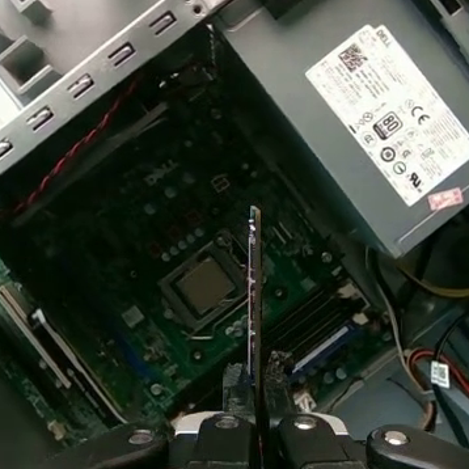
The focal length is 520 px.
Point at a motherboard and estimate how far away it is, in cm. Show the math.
Position in the image: (126, 325)
Opposite edges: (38, 411), (302, 200)
Span in the image = sqrt((302 - 38)^2 + (411 - 200)^2) = 338 px
Real span ≈ 24.6 cm
Depth = focal length * real span / span in the image = 520 * 24.6 / 338 = 37.8 cm
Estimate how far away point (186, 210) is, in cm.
37.6
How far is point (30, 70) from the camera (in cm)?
37.0
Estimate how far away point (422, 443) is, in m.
0.10
